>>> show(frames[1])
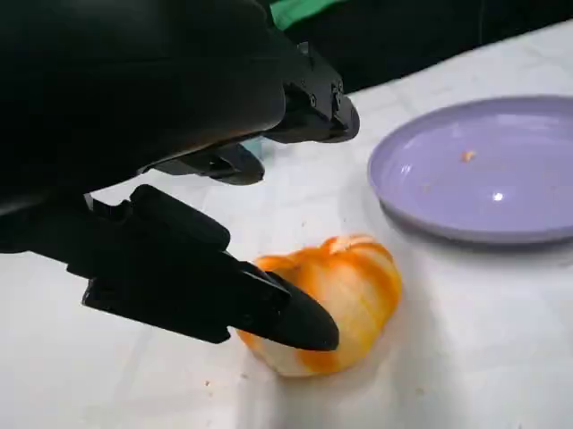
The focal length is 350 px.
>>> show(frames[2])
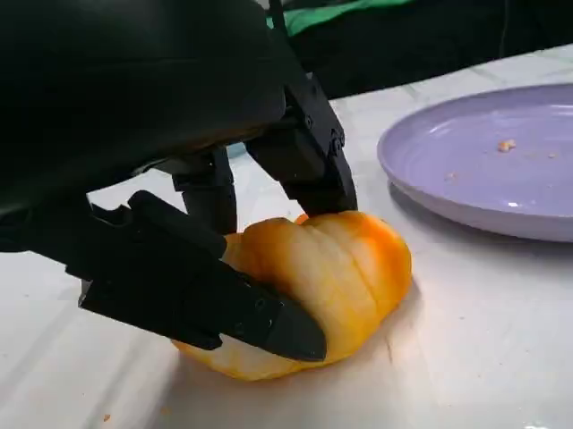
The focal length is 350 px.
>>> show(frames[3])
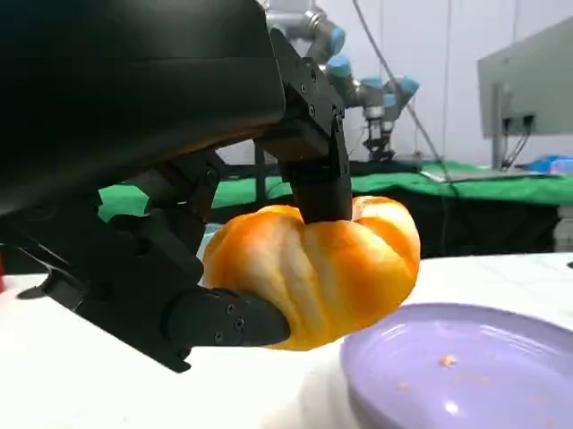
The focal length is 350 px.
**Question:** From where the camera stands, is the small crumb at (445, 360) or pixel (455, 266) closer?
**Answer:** That would be the small crumb at (445, 360).

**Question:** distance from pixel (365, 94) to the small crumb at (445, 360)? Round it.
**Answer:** About 1.16 m, straight-line.

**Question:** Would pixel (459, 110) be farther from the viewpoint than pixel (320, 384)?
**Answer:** yes

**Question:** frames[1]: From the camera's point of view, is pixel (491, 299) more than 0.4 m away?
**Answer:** no

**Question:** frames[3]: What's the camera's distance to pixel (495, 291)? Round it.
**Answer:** Its depth is about 0.44 m.

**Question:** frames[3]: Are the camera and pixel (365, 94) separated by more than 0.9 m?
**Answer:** yes

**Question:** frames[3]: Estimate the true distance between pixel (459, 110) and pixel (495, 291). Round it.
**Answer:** 1.90 m

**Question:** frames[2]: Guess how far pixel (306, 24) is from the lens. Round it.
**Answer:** I'd estimate 0.71 m.

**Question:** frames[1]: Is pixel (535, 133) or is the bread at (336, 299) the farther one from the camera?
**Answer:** Farther: pixel (535, 133)

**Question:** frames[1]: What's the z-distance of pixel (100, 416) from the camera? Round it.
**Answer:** Its depth is about 0.22 m.

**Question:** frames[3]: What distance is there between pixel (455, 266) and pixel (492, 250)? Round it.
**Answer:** About 0.38 m.

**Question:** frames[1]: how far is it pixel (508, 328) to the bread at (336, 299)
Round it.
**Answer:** Around 0.09 m, point to point.

